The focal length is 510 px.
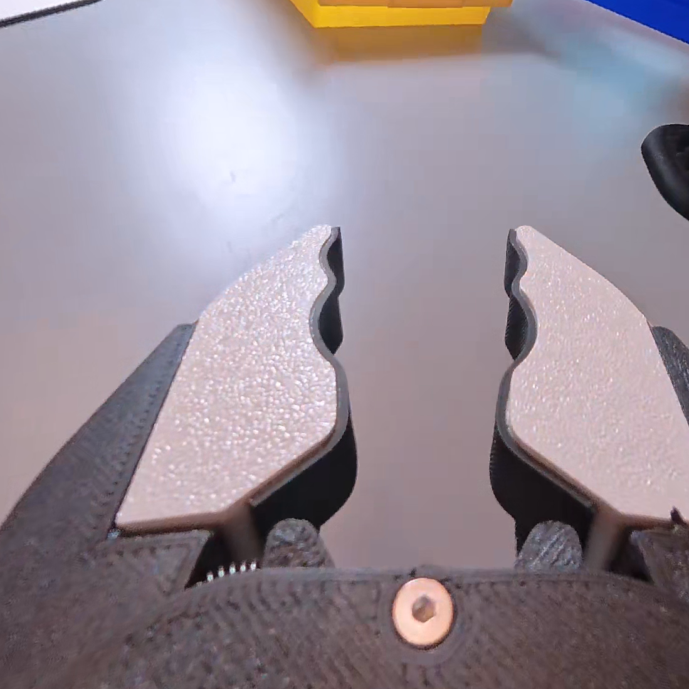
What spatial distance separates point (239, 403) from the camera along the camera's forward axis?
8.3cm

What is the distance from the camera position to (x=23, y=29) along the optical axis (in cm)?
32.5

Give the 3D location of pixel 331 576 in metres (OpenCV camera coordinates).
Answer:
(-0.001, 0.023, 0.058)

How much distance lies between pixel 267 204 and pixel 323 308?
0.18 m

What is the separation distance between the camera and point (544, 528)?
0.06 m

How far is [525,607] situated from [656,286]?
0.28m

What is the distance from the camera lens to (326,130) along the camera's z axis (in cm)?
31.3

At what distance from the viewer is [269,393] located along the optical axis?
8.3 centimetres

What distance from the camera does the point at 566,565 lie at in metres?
0.06

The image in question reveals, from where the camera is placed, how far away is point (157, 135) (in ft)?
0.94

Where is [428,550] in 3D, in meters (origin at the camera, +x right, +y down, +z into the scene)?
(0.031, 0.070, 0.185)

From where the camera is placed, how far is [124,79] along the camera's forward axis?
12.29 inches

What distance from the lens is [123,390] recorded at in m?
0.09

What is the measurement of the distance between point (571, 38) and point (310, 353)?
0.57 meters

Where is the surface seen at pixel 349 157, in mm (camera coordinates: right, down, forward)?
(4, -116, 301)
